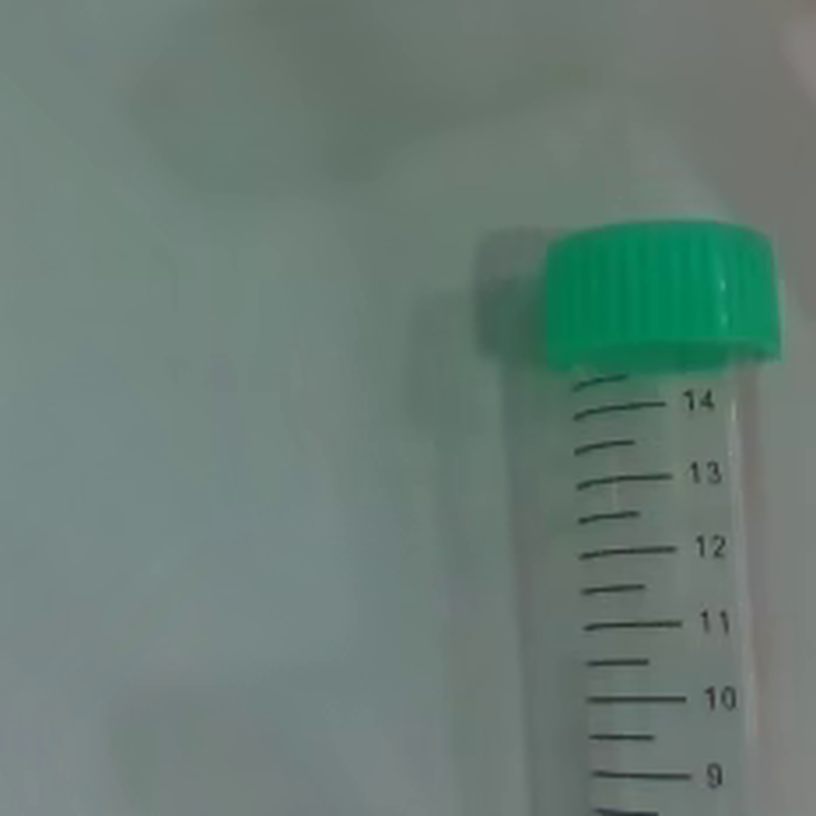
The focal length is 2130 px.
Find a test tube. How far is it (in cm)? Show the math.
Location: (656, 309)
Edges: (527, 640), (752, 645)
Apparent size = sqrt((752 - 527)^2 + (645 - 640)^2) = 225 px
Real size: about 2.0 cm
Depth = focal length * real size / apparent size = 2130 * 2.0 / 225 = 18.9 cm
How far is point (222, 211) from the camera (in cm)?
19.0
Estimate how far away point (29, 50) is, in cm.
18.9
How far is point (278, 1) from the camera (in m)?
0.197
